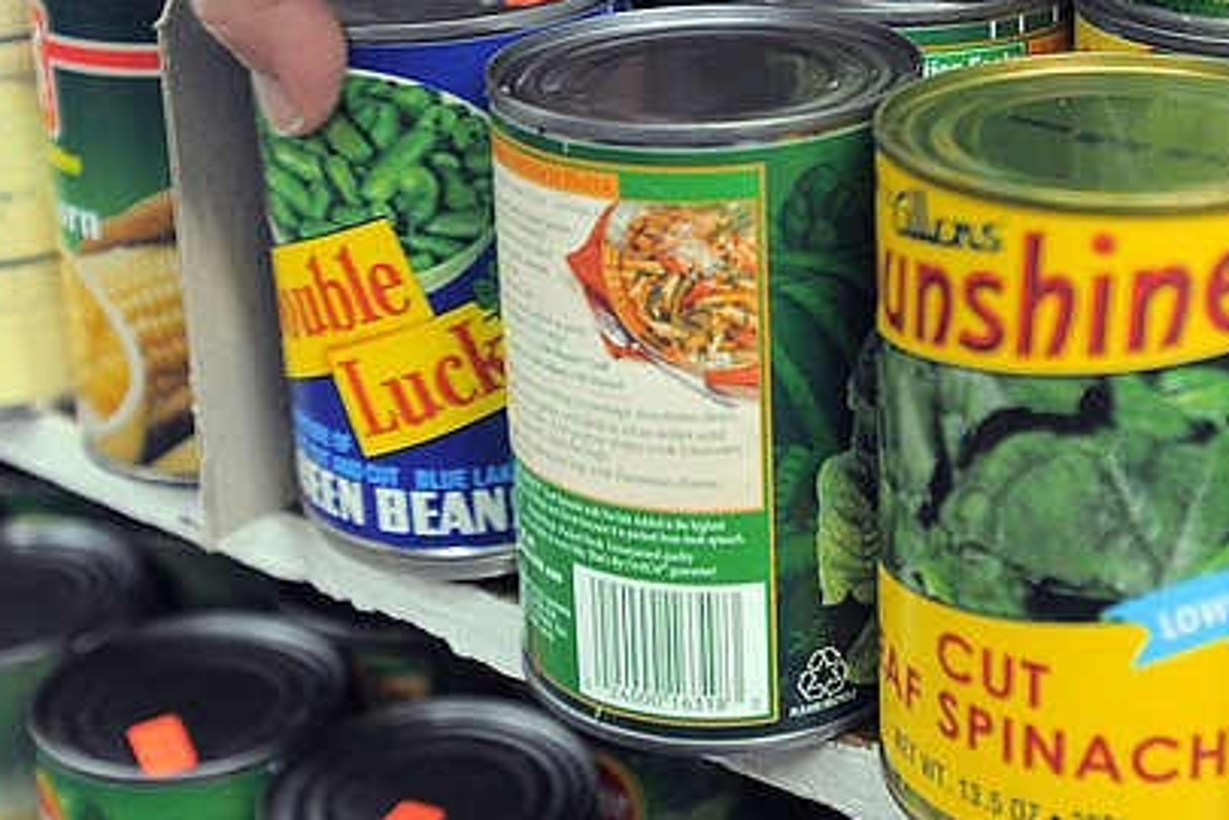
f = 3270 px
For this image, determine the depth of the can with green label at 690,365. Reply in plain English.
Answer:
Around 52.4 centimetres.
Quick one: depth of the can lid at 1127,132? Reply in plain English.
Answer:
It's roughly 52.1 centimetres from the lens.
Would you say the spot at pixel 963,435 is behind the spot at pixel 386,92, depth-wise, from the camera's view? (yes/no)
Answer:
No.
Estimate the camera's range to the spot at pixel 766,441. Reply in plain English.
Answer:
Looks like 52.9 centimetres.
